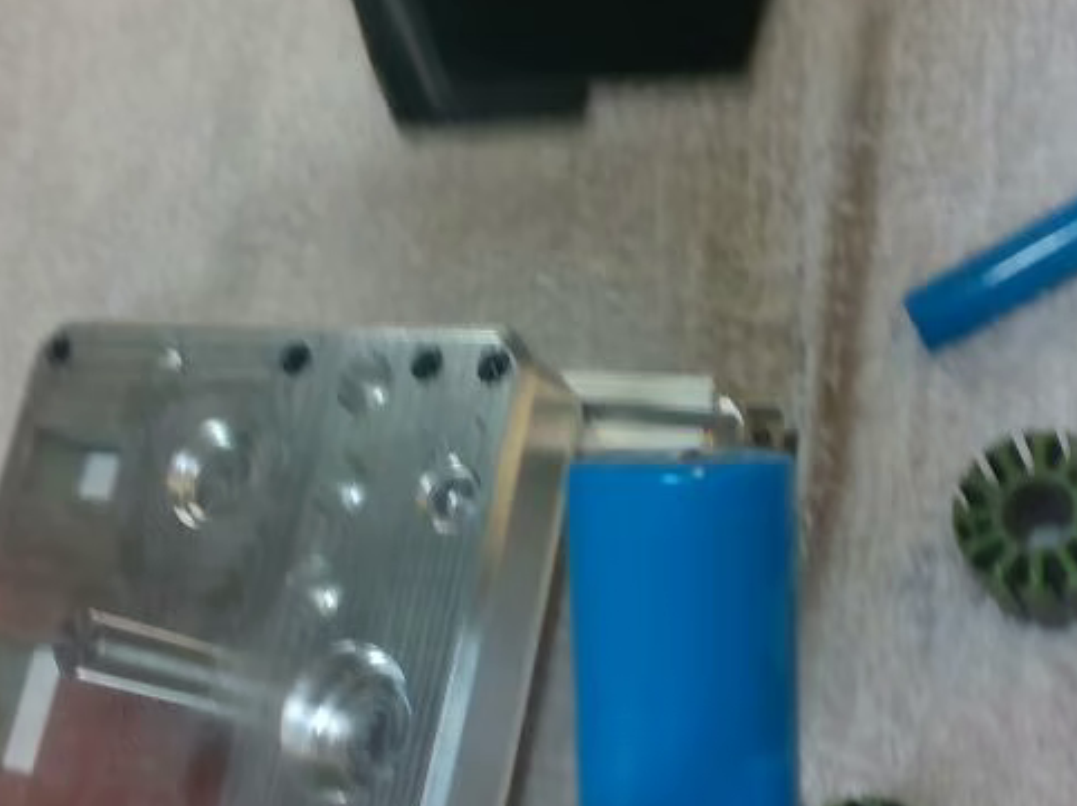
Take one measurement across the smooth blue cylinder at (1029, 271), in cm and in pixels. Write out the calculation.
Physical span ≈ 1.7 cm
Edges: (1011, 237), (1041, 291)
Span in the image = sqrt((1041 - 1011)^2 + (291 - 237)^2) = 62 px
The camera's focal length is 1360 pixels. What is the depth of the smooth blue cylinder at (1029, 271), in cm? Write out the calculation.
Distance from the camera = focal length * physical span / span in the image = 1360 * 1.7 / 62 = 37.3 cm
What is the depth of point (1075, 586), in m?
0.323
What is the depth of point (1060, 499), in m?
0.328
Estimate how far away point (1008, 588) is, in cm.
32.8
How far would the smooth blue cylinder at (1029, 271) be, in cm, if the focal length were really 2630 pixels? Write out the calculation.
Distance from the camera = focal length * physical span / span in the image = 2630 * 1.7 / 62 = 72.1 cm
